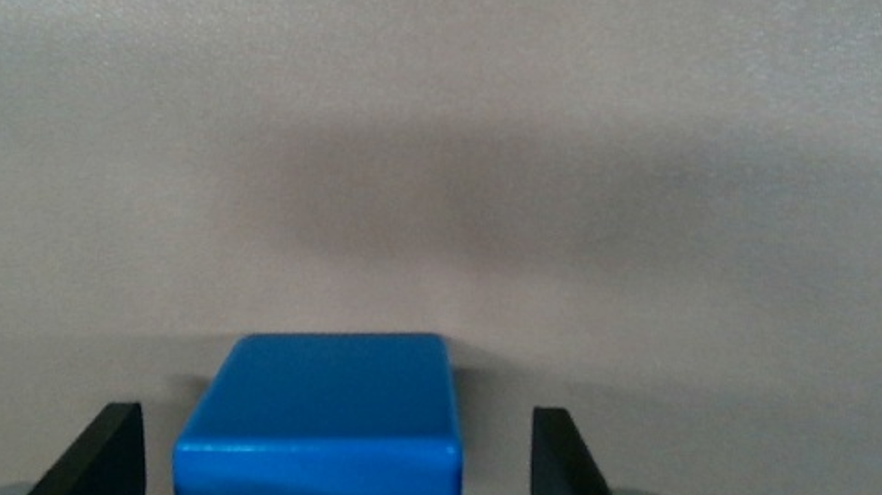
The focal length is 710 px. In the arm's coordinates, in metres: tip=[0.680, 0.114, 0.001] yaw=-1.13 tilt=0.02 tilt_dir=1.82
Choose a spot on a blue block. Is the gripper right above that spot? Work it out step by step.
Blue block: at (319, 444)
Going straight down, the gripper lands at: (344, 429)
Gap right in the picture ~ 0.000 m
Gap up in the picture ~ 0.020 m (measured in the arm's xy plane; from this camera angle, the point appears below the landing spot)
Picture right, in the arm's axes = (cos(yaw), sin(yaw)) = (cos(-1.13), sin(-1.13)) = (0.427, -0.904)
Picture up, in the arm's axes = (-sin(yaw), cos(yaw)) = (0.904, 0.427)
Move = gap right * picture right + gap up * picture up = 0.000 * (0.427, -0.904) + 0.020 * (0.904, 0.427) = (0.018, 0.009) m
Goal = tip + move = (0.680, 0.114) + (0.018, 0.009) = (0.698, 0.123) m
Distance to move = sqrt(0.018**2 + 0.009**2) = 0.02012 m
Lined up (within 0.02 m)? 0.02012 >= 0.02, so no
